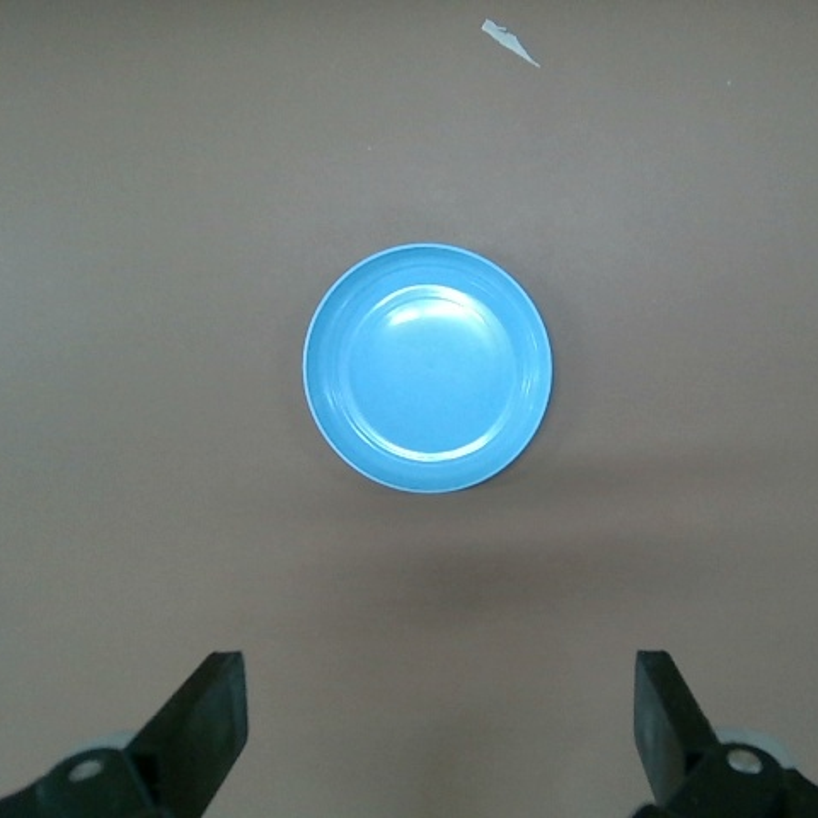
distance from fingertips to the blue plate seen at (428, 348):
16 inches
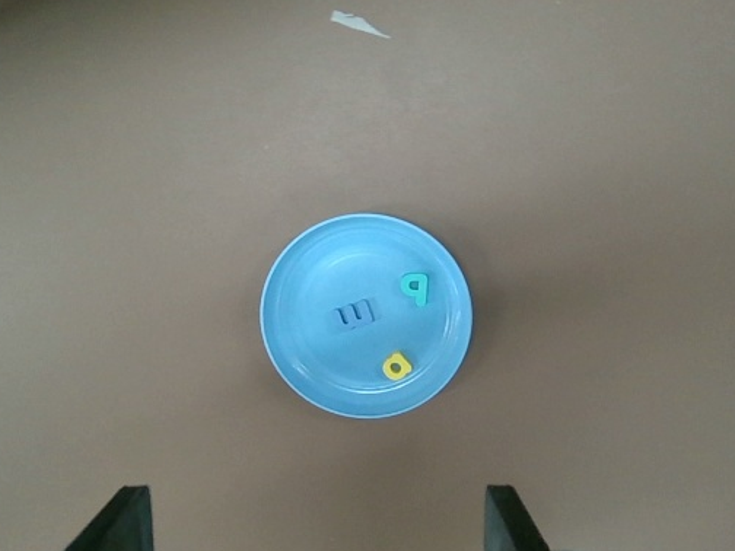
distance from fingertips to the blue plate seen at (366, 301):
15 inches
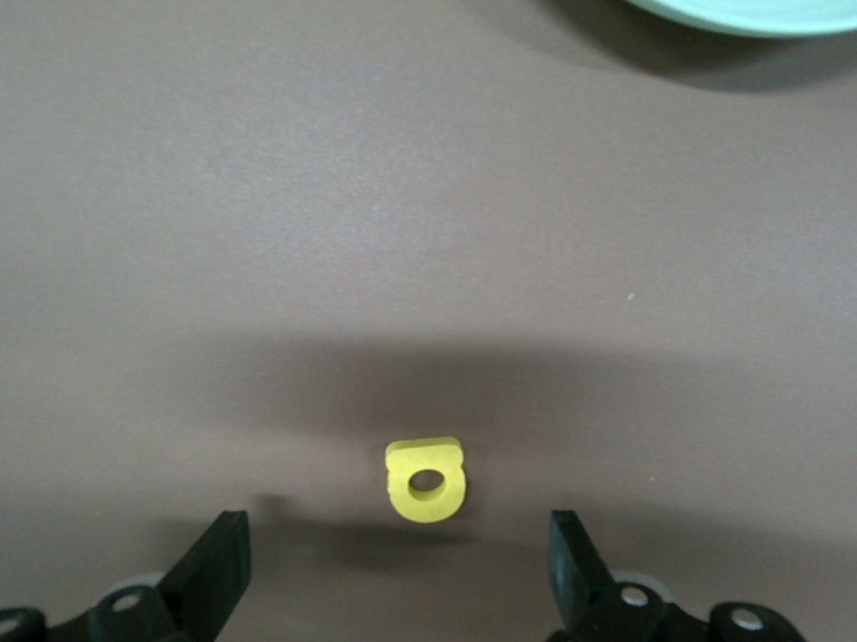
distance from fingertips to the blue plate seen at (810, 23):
7 inches
